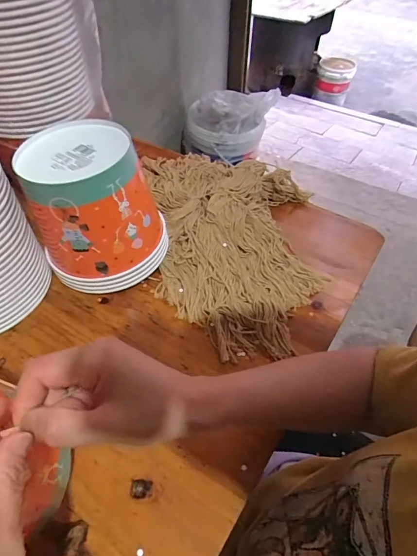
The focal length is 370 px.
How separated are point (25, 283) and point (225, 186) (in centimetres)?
30.8

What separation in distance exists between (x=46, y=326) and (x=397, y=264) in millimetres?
1405

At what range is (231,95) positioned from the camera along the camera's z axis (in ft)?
4.634

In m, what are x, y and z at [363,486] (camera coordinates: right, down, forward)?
(0.108, 0.145, 0.258)

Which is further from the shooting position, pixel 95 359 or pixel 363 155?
pixel 363 155

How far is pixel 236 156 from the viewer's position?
4.841ft

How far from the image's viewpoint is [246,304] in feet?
1.503

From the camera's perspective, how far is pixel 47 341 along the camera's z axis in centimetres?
44.5

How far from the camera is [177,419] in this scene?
0.245m

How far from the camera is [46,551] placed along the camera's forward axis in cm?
31.7

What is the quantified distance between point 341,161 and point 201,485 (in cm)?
213.4

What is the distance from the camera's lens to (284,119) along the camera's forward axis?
2537 mm

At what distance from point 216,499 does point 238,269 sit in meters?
0.265

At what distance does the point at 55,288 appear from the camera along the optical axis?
49.0 cm

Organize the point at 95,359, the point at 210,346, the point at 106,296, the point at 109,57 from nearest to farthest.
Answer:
the point at 95,359 → the point at 210,346 → the point at 106,296 → the point at 109,57

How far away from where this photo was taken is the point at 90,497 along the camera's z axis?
0.339m

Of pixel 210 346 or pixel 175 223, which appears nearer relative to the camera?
pixel 210 346

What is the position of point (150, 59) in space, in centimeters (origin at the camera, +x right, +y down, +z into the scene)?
(-20.5, -78.1, 132.1)

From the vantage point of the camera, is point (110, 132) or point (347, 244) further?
point (347, 244)

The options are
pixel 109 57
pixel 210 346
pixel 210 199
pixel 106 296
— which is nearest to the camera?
pixel 210 346

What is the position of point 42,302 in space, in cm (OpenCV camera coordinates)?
(-21.4, 3.2, 47.7)

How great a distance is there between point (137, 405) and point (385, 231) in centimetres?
161.4

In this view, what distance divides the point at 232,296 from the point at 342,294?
153 millimetres
